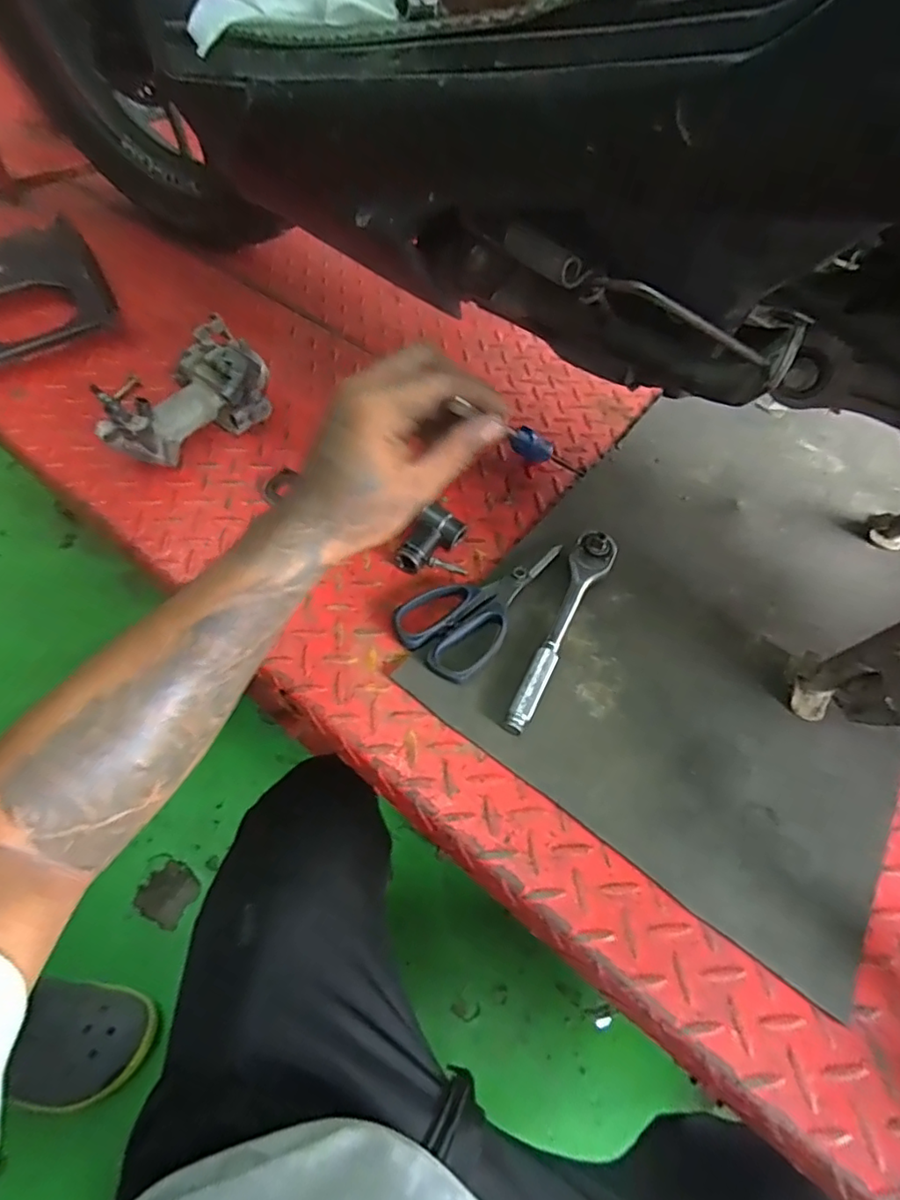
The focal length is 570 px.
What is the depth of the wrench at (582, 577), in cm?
43.7
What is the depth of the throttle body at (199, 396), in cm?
53.5
